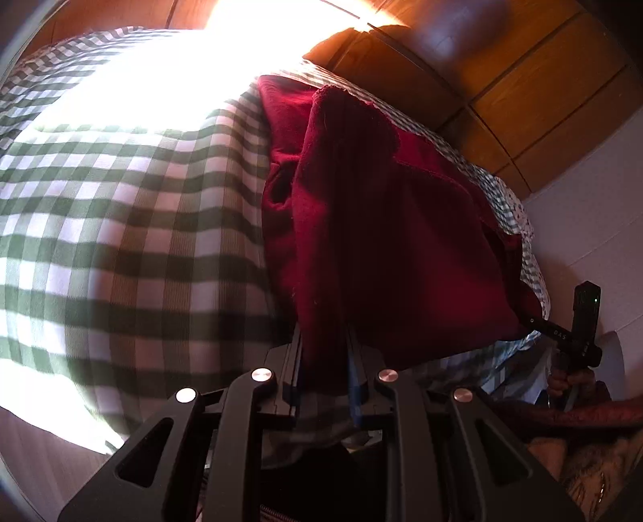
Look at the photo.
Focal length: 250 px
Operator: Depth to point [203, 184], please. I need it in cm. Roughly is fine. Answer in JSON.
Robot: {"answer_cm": 15}
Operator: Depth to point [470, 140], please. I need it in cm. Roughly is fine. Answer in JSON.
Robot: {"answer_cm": 64}
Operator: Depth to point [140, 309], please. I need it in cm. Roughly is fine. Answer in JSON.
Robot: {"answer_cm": 11}
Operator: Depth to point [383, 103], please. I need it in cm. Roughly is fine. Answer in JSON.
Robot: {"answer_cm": 49}
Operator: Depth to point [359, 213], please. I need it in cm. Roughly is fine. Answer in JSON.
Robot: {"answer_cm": 14}
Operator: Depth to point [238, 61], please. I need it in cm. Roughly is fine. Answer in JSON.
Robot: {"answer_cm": 31}
